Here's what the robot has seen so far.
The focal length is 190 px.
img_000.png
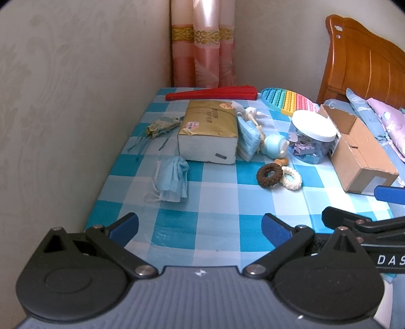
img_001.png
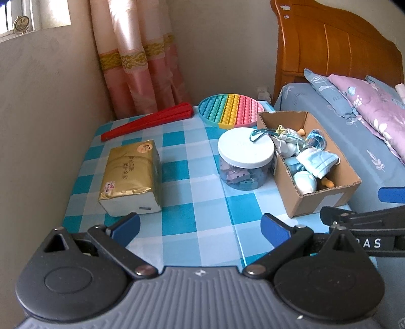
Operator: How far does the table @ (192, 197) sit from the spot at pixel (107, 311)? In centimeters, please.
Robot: 29.5 centimeters
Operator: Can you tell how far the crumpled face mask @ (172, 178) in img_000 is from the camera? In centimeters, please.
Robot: 25.8 centimeters
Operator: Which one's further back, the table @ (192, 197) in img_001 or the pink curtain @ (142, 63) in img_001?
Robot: the pink curtain
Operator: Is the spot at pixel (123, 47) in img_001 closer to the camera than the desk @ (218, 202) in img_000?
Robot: nope
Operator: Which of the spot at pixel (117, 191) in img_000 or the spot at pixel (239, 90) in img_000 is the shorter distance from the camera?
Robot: the spot at pixel (117, 191) in img_000
